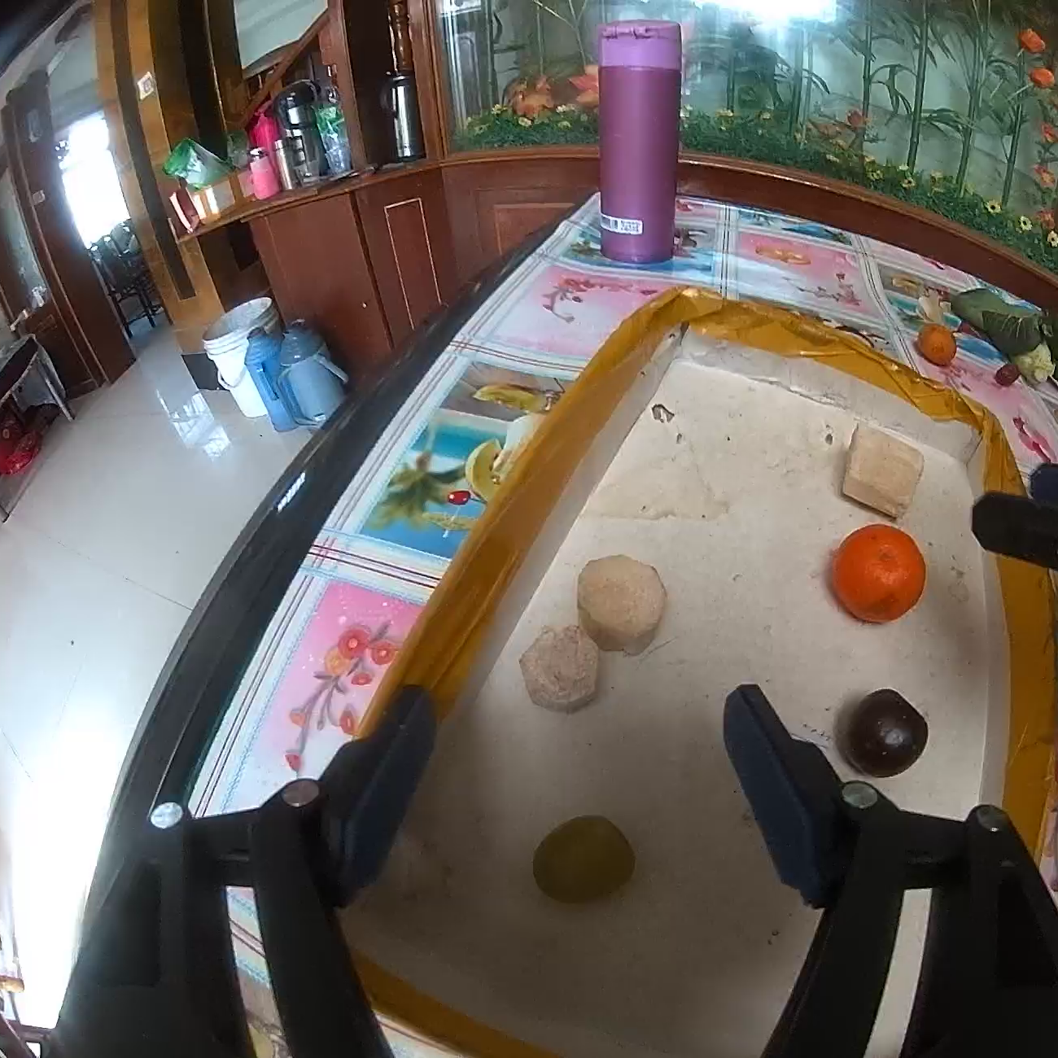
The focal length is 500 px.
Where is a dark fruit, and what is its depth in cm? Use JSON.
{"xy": [885, 732], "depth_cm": 12.0}
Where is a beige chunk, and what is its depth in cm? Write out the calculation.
Location: (618, 592)
Endpoints: (613, 650), (626, 556)
Size in the image = sqrt((626 - 613)^2 + (650 - 556)^2) = 95 px
Actual size ≈ 3.1 cm
Distance = focal length * actual size / size in the image = 500 * 3.1 / 95 = 16.3 cm
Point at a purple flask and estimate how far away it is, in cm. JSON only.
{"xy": [627, 152], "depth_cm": 28.3}
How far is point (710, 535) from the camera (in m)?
0.187
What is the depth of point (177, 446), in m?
1.493
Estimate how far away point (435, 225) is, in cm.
109.5
